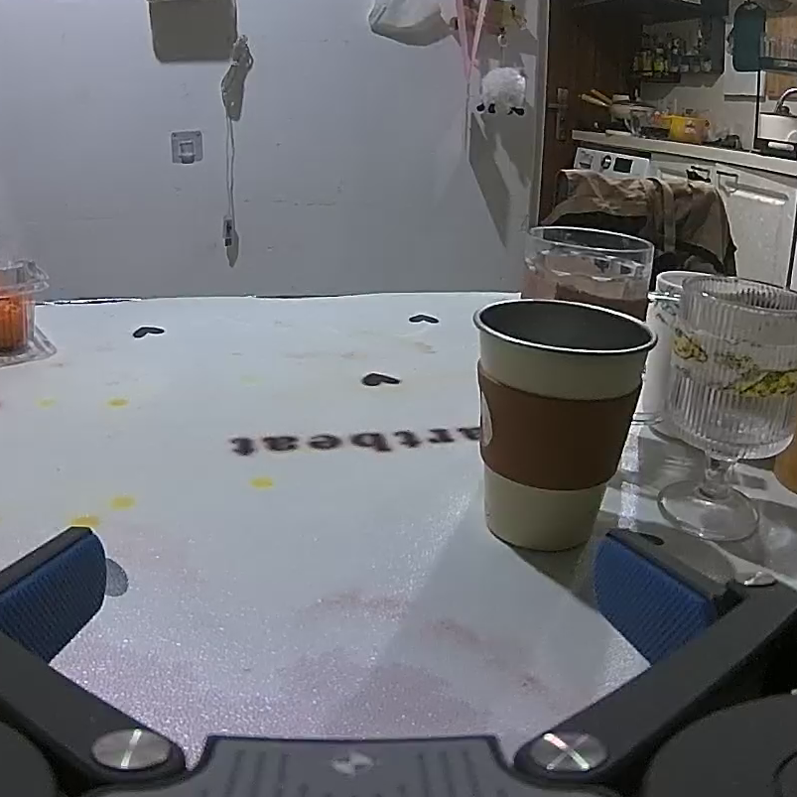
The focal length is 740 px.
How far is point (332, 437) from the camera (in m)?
0.46
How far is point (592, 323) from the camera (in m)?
0.35
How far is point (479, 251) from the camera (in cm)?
144.1
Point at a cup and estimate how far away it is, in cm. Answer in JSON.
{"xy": [558, 365], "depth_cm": 29.9}
